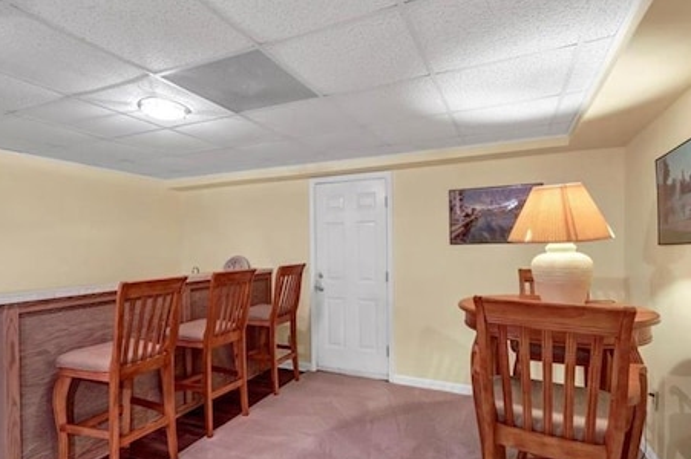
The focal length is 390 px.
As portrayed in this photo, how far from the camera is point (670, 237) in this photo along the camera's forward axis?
213 cm

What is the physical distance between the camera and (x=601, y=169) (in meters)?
3.18

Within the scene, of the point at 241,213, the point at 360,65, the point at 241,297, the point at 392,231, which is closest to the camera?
the point at 360,65

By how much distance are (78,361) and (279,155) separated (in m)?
2.25

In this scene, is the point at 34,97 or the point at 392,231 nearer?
the point at 34,97

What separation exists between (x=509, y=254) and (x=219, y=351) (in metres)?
2.63

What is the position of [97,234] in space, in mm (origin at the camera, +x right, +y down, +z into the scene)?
(-2515, 59, 3926)

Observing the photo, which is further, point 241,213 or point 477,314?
point 241,213

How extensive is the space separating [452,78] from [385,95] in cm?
38

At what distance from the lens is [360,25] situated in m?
1.54

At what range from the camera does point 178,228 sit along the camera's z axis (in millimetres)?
4920

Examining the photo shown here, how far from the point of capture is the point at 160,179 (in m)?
4.64

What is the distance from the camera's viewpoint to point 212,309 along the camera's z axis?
2593 mm

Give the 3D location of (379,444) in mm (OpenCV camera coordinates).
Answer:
(215, 1400, 2530)

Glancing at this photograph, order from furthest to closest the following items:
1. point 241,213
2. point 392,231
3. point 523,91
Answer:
point 241,213
point 392,231
point 523,91

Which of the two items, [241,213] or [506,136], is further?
[241,213]

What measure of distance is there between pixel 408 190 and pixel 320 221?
977 mm

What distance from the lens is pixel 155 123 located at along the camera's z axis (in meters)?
2.64

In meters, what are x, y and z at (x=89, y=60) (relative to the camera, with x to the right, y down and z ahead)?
(-1.14, -0.75, 1.75)

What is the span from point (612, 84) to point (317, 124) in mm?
1674

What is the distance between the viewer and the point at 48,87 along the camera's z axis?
203 cm

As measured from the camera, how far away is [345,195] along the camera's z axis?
159 inches

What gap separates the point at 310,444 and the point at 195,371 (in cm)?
114
